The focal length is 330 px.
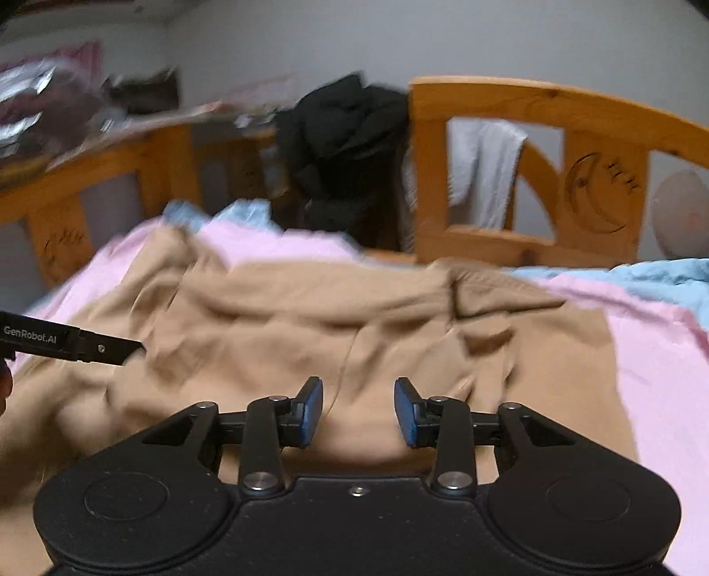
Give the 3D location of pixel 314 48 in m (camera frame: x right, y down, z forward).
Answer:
(-0.320, -1.771, 1.790)

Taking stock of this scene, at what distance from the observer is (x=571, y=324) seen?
0.796 ft

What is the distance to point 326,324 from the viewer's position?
227mm

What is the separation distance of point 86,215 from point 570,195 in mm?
764

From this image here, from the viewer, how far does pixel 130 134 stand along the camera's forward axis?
422 millimetres

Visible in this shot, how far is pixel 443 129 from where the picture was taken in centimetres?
35.2

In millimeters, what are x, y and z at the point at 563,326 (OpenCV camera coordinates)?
(174, 20, 245)

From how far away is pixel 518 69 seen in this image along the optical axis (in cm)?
138.4

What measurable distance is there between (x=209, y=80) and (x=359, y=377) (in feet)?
10.191

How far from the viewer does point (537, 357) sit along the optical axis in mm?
227

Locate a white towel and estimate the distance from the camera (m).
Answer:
(488, 169), 0.694 m

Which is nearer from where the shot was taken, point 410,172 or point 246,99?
point 410,172

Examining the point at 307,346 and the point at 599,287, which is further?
the point at 599,287

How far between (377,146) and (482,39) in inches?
61.13

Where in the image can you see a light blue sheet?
[665, 275]

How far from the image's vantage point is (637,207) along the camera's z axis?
10.58 inches

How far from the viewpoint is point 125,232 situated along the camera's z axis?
1.757ft

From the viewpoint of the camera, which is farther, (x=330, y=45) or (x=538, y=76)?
(x=330, y=45)

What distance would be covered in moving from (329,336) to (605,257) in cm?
34.0
